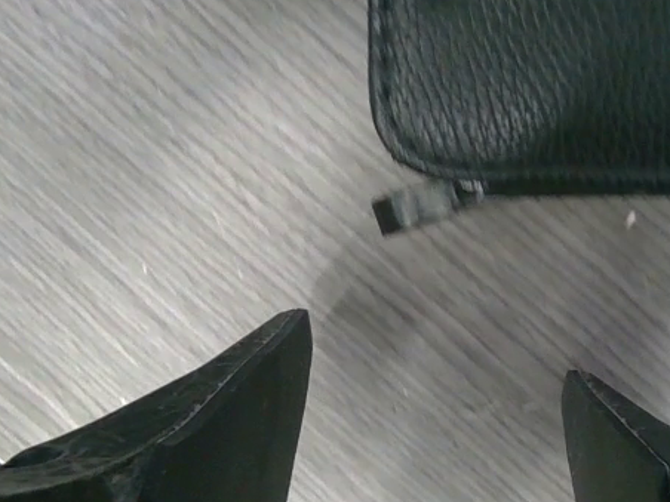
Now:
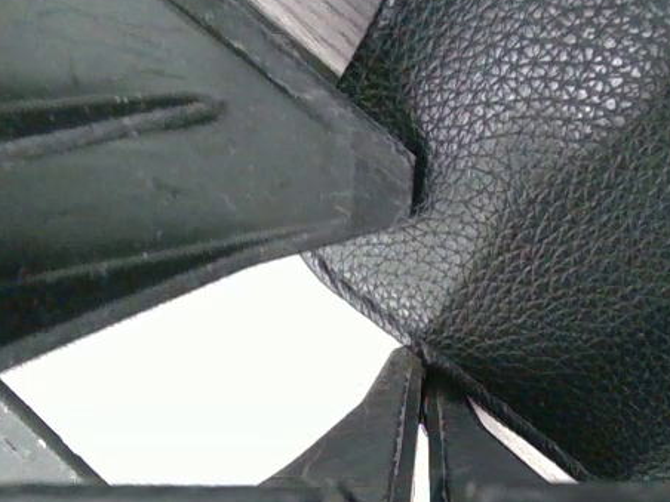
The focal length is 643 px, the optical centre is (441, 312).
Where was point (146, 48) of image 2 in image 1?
out of view
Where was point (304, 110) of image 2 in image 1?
moved
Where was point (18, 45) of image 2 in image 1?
out of view
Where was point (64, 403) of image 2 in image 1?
out of view
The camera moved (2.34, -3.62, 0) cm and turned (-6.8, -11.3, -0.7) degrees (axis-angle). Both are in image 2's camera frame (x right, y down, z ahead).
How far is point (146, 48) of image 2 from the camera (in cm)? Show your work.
Same point in image 1: out of view, so can't triangulate
Depth by eye ≈ 7.4 cm
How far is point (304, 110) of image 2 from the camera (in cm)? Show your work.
Same point in image 1: it moved, so can't triangulate
Depth by eye ≈ 8.8 cm
